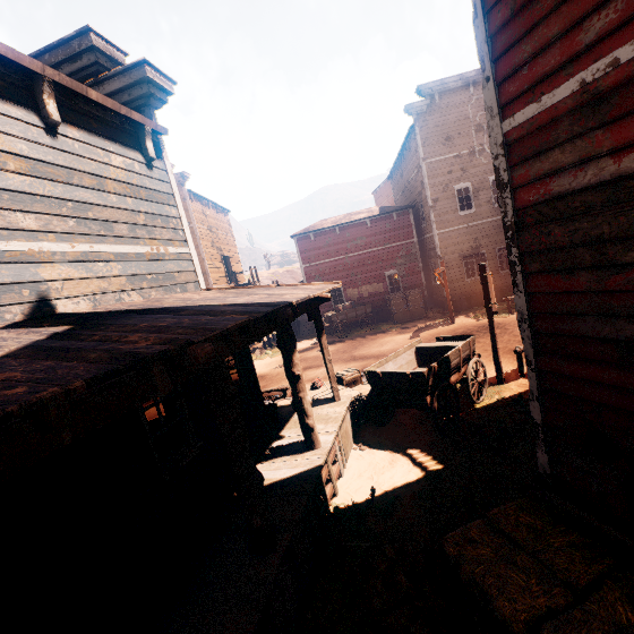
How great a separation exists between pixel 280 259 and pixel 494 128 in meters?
73.4

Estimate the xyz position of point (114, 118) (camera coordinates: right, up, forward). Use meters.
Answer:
(-3.12, 3.05, 5.90)

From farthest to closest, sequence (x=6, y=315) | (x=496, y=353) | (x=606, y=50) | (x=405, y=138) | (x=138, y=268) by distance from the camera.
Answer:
(x=405, y=138), (x=496, y=353), (x=138, y=268), (x=6, y=315), (x=606, y=50)

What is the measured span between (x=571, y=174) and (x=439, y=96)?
21.2 m

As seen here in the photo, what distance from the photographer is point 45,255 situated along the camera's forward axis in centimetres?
433

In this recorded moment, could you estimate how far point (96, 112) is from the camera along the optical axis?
556 centimetres

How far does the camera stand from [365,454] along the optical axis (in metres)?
7.87

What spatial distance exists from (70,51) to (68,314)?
17.7ft

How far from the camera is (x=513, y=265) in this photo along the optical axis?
3.87 meters

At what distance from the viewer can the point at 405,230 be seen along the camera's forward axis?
80.0 ft

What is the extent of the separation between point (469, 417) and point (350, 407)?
9.32 feet

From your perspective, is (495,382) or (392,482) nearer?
(392,482)

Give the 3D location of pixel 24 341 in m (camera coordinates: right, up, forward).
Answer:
(-2.23, -0.20, 2.85)

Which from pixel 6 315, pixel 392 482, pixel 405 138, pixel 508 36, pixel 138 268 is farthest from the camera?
pixel 405 138

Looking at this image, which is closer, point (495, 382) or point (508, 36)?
point (508, 36)

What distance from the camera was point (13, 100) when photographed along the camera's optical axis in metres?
4.40

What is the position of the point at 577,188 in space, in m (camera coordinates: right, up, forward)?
(2.21, 1.08, 3.04)

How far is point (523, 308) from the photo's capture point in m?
3.86

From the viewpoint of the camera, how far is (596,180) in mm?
2892

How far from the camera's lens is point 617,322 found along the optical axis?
2971 millimetres

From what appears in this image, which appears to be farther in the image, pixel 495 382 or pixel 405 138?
pixel 405 138

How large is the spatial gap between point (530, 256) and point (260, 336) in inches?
122

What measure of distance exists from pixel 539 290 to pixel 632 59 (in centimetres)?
188
